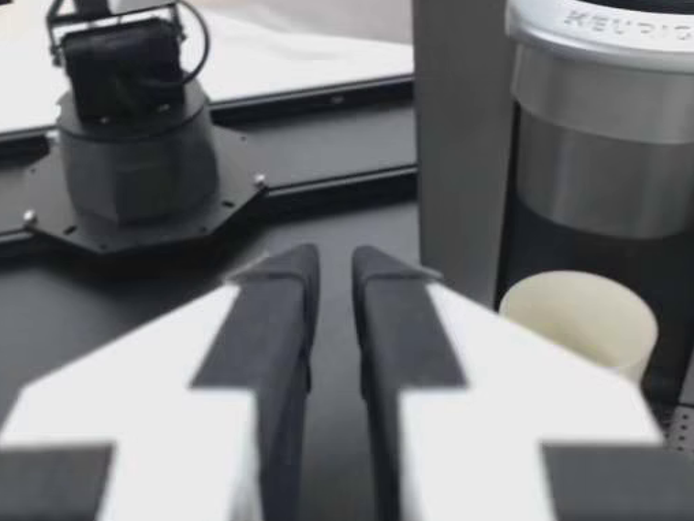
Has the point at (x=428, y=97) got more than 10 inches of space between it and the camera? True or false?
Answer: true
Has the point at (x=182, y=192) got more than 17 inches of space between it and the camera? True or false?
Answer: true
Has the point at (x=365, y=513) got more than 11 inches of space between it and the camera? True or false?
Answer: true
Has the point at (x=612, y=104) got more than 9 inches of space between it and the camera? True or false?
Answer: true
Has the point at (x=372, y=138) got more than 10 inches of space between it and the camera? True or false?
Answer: true
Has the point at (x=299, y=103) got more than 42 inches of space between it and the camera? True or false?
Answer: false
